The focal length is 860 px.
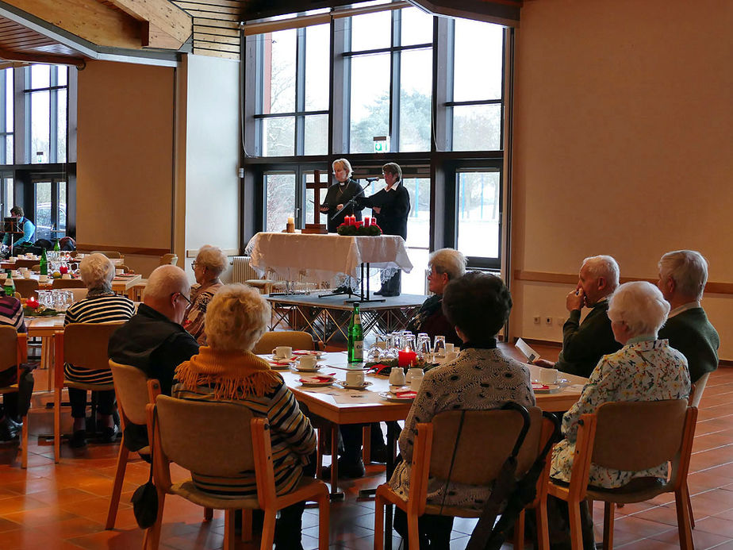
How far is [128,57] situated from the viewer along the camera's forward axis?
12.7m

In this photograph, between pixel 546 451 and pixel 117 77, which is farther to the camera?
pixel 117 77

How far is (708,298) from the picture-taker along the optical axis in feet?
30.2

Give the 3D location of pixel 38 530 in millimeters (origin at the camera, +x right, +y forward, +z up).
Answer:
(-1511, 3955, -1176)

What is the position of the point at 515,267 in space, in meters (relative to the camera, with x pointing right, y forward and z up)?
(1.84, 10.64, 0.09)

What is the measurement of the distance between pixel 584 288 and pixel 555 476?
124cm

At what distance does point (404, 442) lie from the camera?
2.89 metres

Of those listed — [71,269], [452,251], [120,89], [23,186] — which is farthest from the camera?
[23,186]

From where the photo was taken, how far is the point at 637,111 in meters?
9.57

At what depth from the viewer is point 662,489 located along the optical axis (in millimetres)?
3357

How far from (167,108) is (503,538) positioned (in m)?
12.1

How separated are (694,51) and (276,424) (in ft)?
25.5

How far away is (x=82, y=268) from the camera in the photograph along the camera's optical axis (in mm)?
5336

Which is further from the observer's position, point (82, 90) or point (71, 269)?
point (82, 90)

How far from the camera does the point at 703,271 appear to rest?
4074 mm

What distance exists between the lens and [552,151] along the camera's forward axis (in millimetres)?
10242

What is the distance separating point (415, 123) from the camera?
11992 mm

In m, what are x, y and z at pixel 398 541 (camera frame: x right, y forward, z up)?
(0.15, 3.89, -1.21)

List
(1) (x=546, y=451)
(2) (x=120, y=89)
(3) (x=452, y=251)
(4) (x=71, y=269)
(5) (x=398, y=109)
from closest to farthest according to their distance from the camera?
(1) (x=546, y=451)
(3) (x=452, y=251)
(4) (x=71, y=269)
(5) (x=398, y=109)
(2) (x=120, y=89)

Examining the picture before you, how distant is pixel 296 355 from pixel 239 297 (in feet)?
4.70

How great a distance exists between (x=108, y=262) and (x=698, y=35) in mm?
6796

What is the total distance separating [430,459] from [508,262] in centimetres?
793

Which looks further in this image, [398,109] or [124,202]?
[124,202]
